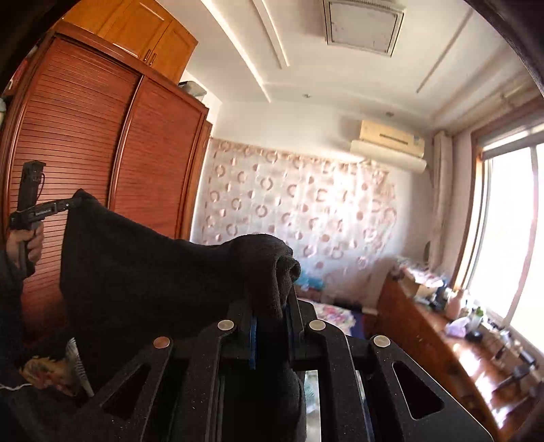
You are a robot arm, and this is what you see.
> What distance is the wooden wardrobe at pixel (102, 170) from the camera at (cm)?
78.2
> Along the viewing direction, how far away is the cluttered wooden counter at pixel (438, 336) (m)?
0.871
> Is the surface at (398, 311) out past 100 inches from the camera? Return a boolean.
False
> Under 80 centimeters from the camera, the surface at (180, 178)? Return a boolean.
False
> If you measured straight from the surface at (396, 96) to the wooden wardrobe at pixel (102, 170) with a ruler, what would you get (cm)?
240.2
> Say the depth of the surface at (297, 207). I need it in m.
2.282
